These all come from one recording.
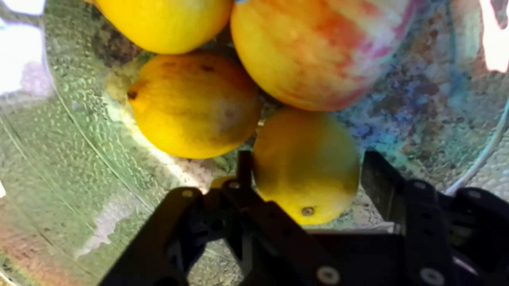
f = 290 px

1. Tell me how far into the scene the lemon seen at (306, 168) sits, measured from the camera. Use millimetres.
131 mm.
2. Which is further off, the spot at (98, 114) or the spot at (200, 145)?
The spot at (98, 114).
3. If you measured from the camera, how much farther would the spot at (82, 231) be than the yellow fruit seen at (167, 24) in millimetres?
48 mm.
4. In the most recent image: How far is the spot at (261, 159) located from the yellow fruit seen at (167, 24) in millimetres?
70 mm.
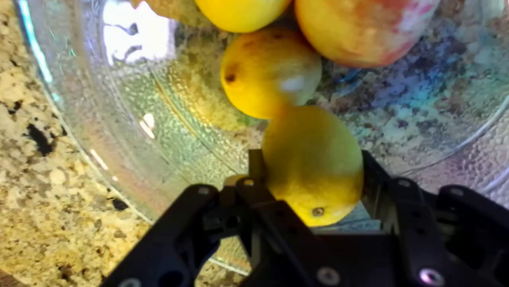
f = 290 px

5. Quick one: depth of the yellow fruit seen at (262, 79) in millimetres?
165 mm.
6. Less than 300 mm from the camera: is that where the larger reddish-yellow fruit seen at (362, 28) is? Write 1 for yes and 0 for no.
1
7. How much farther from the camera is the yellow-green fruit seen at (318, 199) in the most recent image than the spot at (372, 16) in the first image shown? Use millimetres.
45 mm.
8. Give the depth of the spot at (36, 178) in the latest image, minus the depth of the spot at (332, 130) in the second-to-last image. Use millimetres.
154 mm.
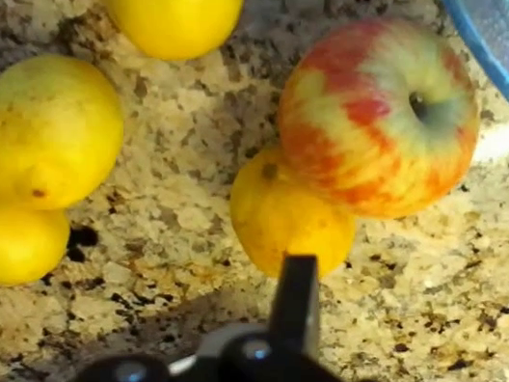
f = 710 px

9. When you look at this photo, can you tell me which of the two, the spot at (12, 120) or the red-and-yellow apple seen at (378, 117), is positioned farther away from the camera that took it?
The spot at (12, 120).
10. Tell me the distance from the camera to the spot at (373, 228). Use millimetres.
379 mm.
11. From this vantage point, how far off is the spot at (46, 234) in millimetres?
369 mm.
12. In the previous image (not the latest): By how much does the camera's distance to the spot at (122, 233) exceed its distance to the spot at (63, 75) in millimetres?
163 mm.
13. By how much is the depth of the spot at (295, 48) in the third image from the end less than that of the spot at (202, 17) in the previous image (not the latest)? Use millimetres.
113 mm.
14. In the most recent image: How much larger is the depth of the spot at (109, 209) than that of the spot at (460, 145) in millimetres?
148 mm.
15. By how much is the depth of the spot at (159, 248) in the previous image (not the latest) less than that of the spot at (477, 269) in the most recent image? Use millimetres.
296 mm.
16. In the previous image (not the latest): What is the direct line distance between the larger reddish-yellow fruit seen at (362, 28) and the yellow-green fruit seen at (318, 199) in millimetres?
83 mm.
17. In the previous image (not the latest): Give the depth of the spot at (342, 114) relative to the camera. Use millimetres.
235 mm.
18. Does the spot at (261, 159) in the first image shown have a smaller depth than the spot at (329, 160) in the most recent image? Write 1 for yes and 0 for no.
1
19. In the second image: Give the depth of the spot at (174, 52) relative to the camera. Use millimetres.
228 mm.
